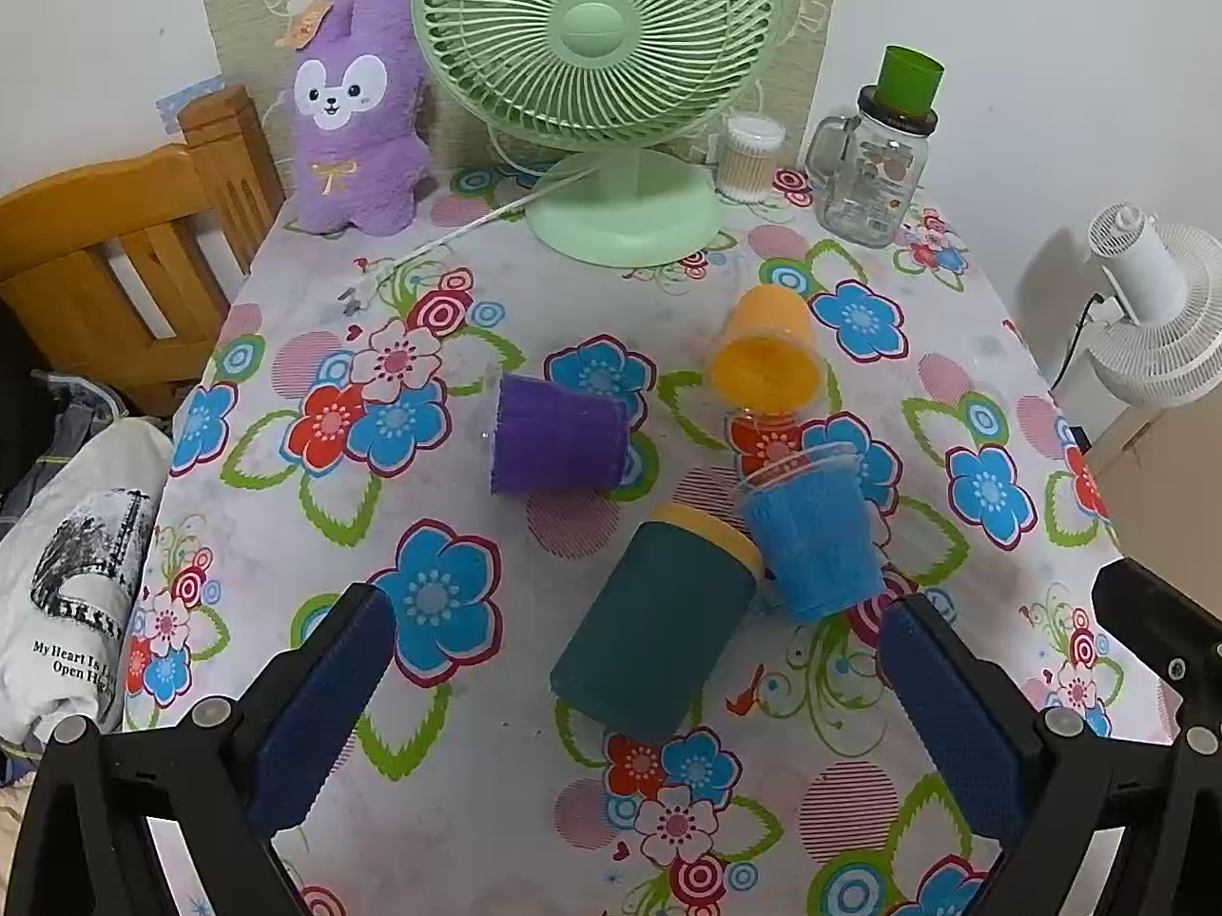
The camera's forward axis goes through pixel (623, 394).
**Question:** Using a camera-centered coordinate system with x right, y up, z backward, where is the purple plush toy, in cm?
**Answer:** [-23.1, 22.1, -42.3]

